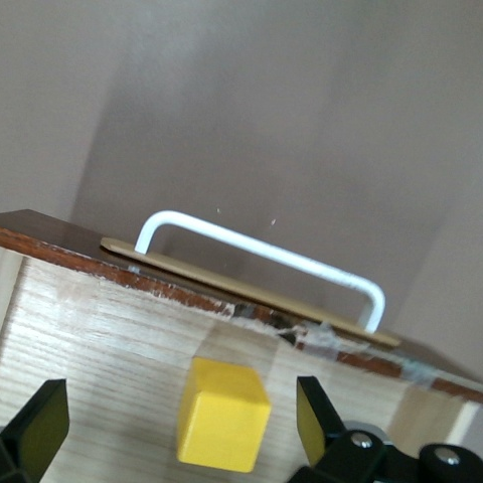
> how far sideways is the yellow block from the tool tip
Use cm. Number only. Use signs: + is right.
2.1
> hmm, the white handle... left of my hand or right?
right
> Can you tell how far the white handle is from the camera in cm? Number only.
25.2
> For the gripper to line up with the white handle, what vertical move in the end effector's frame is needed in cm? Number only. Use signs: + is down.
-0.3
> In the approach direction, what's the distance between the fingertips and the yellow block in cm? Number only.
6.8
